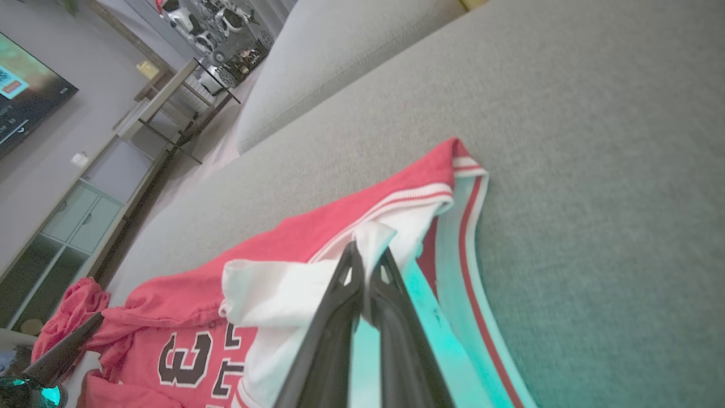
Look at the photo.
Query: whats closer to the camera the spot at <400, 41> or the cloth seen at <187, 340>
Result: The cloth seen at <187, 340>.
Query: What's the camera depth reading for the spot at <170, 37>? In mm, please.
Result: Approximately 3154 mm.
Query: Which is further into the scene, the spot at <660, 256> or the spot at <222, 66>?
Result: The spot at <222, 66>.
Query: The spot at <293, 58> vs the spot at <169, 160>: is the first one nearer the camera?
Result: Yes.
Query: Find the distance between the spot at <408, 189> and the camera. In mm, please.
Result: Approximately 149 mm.
